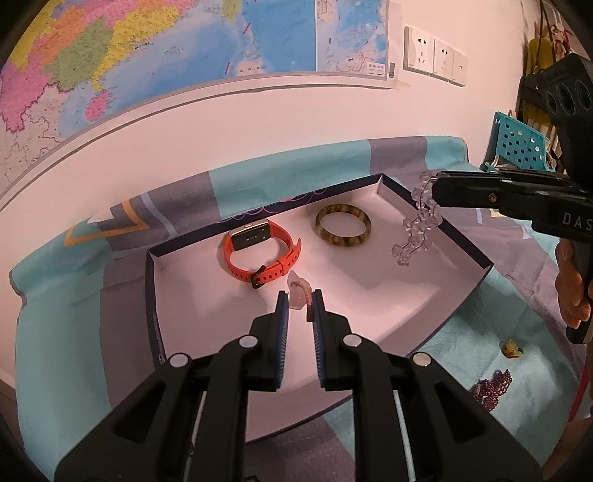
**what depth is the orange watch at (261, 248) at
I need it in millimetres.**
Looks like 229 mm.

**is the small pink pendant at (298, 293) behind the white floor at (408, 297) depth-wise
Yes or no?**
no

**How far is the spot at (238, 363) from me, looking through this camera in millimetres?**
Approximately 66 mm.

**Please tell me the depth of the spot at (257, 226) as seen from the camera. I need it in millimetres.**
The camera is 220 mm from the spot at (257, 226).

**I'd like the distance from the camera to the spot at (222, 240). I need it in millimetres.**
About 226 mm from the camera.

